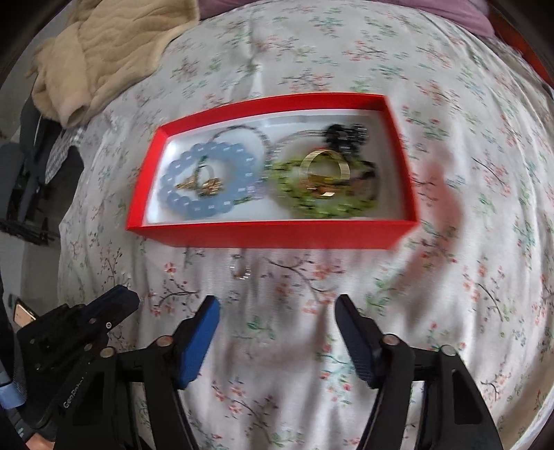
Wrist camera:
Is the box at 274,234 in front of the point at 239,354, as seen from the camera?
yes

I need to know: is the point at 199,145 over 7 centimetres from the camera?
yes

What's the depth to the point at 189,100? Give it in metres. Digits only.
0.23

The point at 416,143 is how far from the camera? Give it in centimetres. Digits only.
16

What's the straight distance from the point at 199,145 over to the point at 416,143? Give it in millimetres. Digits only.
197

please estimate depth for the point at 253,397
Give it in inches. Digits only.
5

